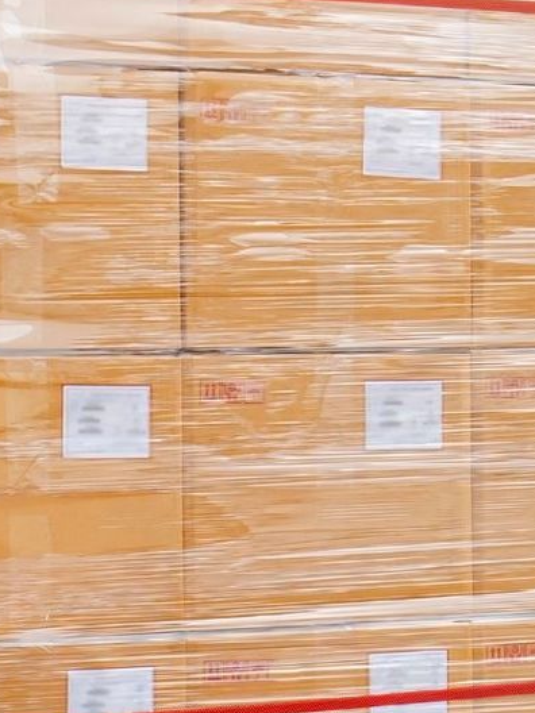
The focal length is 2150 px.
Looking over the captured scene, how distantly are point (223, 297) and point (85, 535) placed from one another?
411 mm

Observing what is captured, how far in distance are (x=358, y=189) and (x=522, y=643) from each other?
2.52 ft

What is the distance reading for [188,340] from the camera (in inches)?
129

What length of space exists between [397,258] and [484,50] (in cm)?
37

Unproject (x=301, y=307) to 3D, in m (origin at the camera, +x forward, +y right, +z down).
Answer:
(3.32, 0.05, -0.08)

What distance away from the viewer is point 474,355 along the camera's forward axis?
3.41 meters

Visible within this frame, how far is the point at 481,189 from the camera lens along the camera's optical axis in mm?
3408

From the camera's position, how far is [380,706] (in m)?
3.36

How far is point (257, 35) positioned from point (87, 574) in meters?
0.85

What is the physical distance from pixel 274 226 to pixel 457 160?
323 millimetres

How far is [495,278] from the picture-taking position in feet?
11.2

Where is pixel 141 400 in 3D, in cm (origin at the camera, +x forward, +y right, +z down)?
(324, -19, 7)

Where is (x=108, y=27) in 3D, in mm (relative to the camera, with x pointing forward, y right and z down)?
(3218, -236, -489)

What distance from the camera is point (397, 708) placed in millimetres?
3365

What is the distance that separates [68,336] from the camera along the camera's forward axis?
126 inches

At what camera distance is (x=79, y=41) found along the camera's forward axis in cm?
320

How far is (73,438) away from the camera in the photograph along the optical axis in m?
3.21

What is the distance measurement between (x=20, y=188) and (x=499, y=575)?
0.97 metres
